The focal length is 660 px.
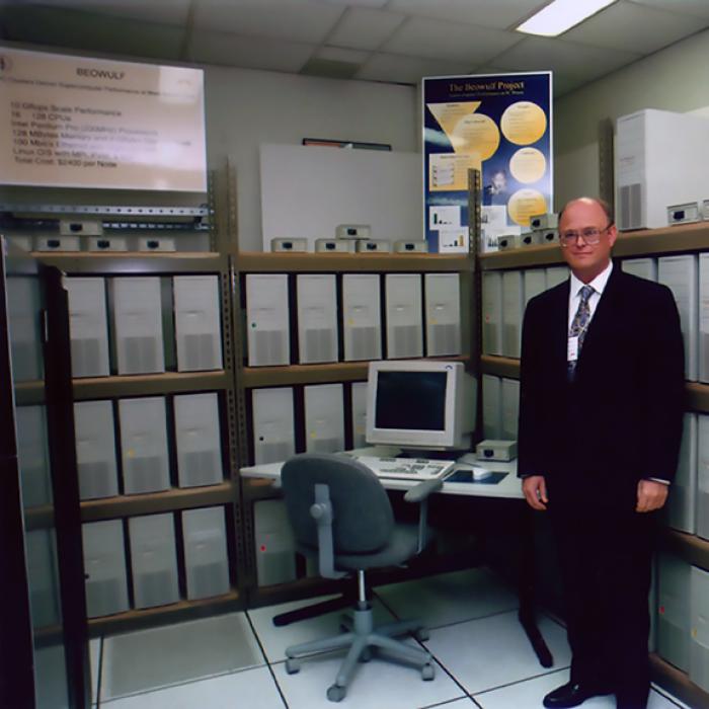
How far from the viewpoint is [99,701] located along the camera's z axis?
86.4 inches

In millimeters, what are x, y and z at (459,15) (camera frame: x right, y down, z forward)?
(576, -1863, 3613)

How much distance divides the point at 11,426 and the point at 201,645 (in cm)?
191

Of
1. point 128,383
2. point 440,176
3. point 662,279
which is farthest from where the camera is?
point 440,176

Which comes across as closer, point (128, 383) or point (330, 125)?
point (128, 383)

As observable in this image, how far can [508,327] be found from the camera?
2.87 m

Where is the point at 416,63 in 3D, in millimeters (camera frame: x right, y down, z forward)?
(411, -1919, 4332)

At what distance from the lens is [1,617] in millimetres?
928

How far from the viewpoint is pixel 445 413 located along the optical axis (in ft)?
8.38

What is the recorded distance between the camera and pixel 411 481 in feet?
7.55

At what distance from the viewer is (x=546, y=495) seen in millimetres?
2109

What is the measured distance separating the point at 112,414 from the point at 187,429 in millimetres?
298

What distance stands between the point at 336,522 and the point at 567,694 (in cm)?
91

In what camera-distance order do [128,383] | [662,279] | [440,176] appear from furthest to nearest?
[440,176] > [128,383] > [662,279]

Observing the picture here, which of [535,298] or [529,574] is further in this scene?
[529,574]

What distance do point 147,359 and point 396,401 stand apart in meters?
1.02

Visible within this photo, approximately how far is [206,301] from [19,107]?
5.91 ft

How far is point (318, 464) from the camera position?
2100 mm

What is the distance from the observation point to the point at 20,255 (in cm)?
116

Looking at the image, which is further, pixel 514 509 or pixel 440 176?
pixel 440 176

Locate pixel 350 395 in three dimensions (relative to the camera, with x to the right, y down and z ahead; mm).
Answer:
(-16, 183, 2934)

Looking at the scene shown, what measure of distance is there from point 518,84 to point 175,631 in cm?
369

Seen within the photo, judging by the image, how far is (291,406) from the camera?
9.29 feet
